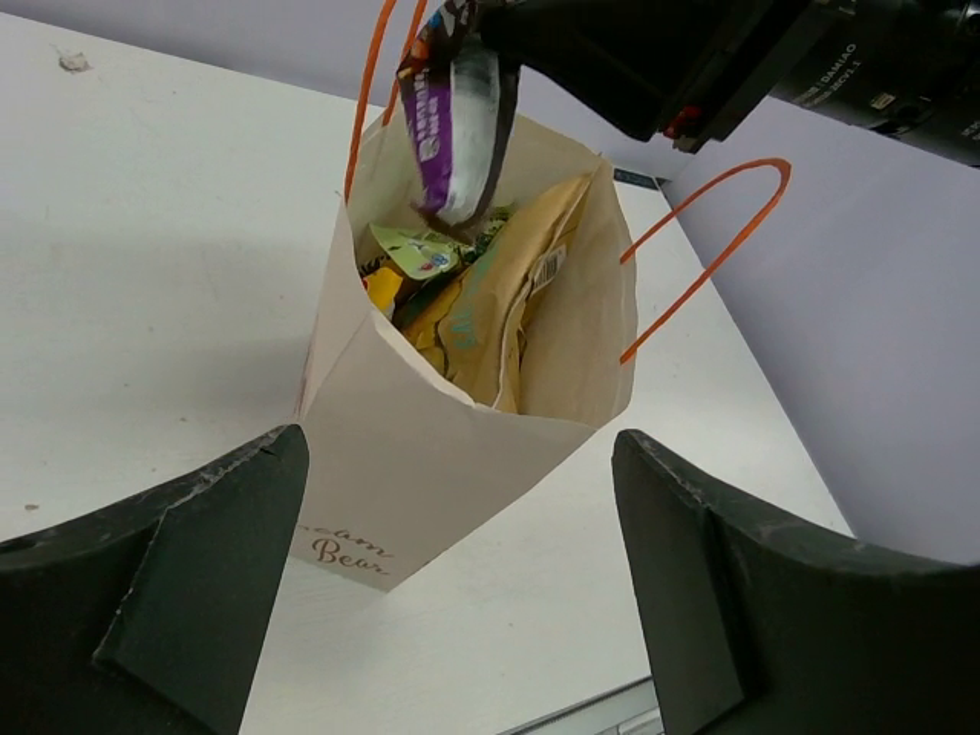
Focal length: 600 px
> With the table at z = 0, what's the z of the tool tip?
I'd estimate 321 mm.
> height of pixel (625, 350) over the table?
It's 265 mm up.
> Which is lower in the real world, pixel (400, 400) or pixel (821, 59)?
Pixel (400, 400) is lower.
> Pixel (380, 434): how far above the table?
It's 205 mm up.
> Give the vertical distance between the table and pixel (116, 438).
It's 0 mm up.
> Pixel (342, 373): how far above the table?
It's 229 mm up.
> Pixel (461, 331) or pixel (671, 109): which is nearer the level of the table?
It's pixel (461, 331).
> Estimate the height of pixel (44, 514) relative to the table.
It's 0 mm up.
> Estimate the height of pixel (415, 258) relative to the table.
Its height is 203 mm.
